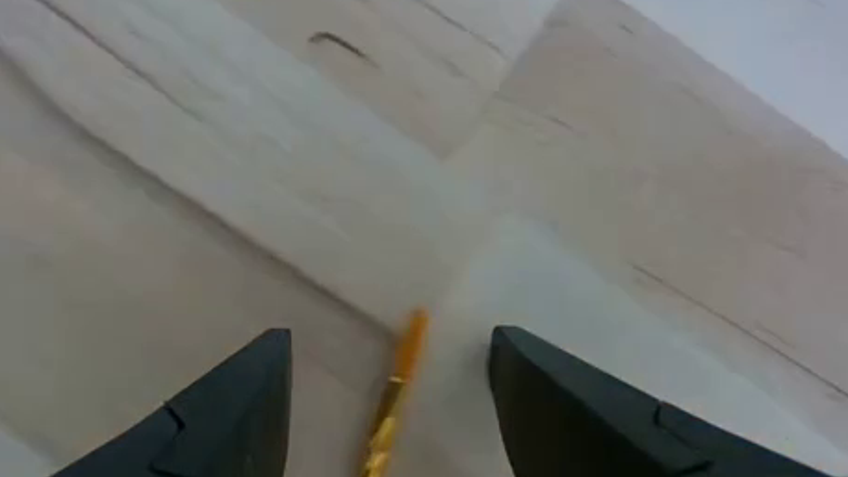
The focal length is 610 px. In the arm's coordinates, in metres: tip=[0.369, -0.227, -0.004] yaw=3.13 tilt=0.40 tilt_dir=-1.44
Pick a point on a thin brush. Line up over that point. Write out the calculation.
Thin brush: pixel (379, 448)
Where the gripper would land: (405, 358)
Offset right in the image: about -0.005 m
Offset up in the image: about -0.017 m
Image right, in the arm's axes = (cos(yaw), sin(yaw)) = (cos(3.13), sin(3.13)) = (-1.000, 0.012)
Image up, in the arm's axes = (-sin(yaw), cos(yaw)) = (-0.012, -1.000)
Move = offset right * image right + offset up * image up = -0.005 * (-1.000, 0.012) + (-0.017) * (-0.012, -1.000) = (0.005, 0.017) m
Goal = tip + move = (0.369, -0.227) + (0.005, 0.017) = (0.374, -0.210) m
Length of the move = sqrt(0.005^2 + 0.017^2) = 0.018 m
Lined up to begin with (within 0.02 m)? 0.018 < 0.02, so yes
